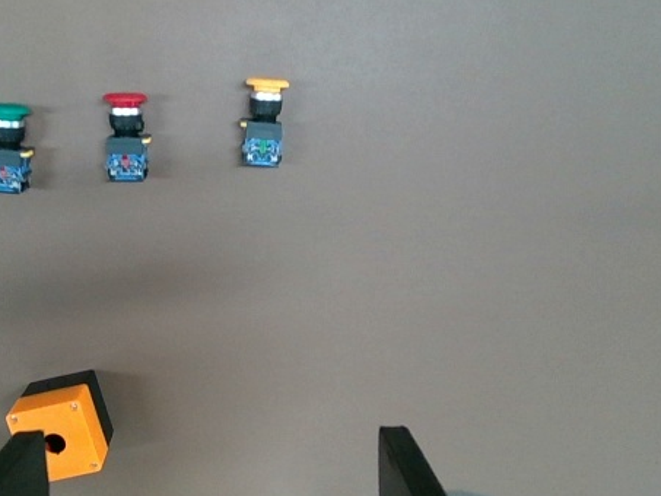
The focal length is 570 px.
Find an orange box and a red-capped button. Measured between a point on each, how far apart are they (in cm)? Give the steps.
Orange box: at (63, 406), depth ≈ 52.2 cm
Red-capped button: at (124, 99), depth ≈ 49.1 cm
Difference in the image plane ≈ 28.4 cm
Depth difference = 52.2 - 49.1 = 3.1 cm
Distance = √(difference in the image plane² + depth difference²) = √(28.4² + 3.1²) = 28.6 cm
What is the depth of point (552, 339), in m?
0.59
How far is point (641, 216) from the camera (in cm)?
56.4
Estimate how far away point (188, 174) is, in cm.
53.8
